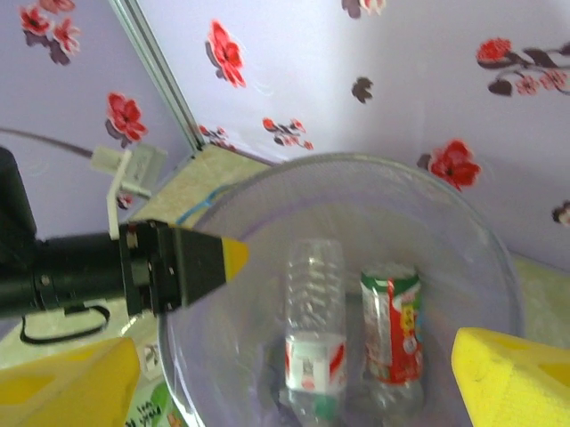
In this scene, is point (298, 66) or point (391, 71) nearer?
point (391, 71)

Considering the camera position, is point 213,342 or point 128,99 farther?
point 128,99

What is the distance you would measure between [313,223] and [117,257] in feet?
0.67

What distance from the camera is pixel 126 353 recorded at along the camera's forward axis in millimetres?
88

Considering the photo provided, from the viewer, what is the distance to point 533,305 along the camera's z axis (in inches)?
18.69

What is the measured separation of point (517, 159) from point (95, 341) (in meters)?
0.69

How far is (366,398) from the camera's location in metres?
0.38

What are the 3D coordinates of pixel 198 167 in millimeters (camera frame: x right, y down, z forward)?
(-207, -108, 803)

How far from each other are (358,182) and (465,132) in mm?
207

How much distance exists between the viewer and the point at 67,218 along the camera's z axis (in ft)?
2.33

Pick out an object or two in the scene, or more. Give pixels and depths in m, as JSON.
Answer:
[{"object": "white-and-red label", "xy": [313, 363], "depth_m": 0.348}]

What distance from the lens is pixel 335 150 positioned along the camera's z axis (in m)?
0.62

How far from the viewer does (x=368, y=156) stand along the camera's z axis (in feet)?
1.06

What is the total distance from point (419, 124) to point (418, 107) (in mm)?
26

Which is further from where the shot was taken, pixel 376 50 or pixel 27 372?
pixel 376 50

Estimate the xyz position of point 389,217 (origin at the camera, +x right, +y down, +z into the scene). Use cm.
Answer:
(10.5, 0.4, 35.8)

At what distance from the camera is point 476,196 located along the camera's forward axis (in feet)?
1.67

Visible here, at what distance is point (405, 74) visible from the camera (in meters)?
0.44
